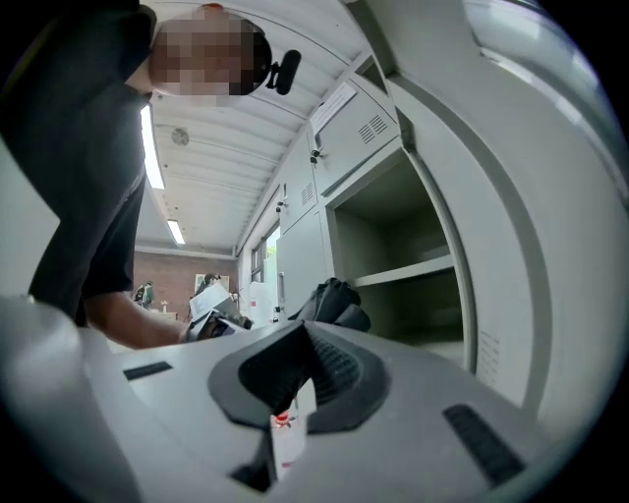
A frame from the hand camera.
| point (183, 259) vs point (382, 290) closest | Point (382, 290) |
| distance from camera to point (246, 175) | 2.11 meters |
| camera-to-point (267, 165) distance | 2.02 meters |
